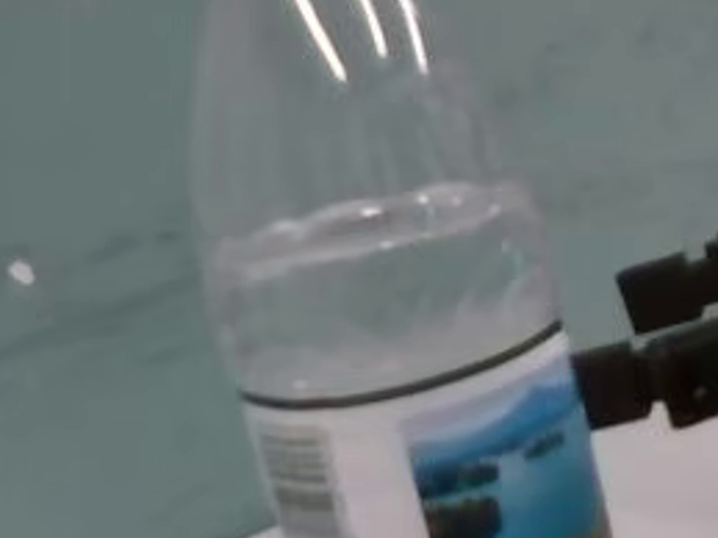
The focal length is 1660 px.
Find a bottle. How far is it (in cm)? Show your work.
Pixel: (383, 309)
Endpoints: (248, 414), (559, 324)
Size in the image = √((559 - 248)² + (414 - 324)²) = 324 px
Actual size ≈ 5.9 cm
Depth = focal length · actual size / size in the image = 1660 · 5.9 / 324 = 30.2 cm
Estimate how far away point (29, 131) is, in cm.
57.6
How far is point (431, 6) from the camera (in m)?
0.643
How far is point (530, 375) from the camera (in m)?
0.295
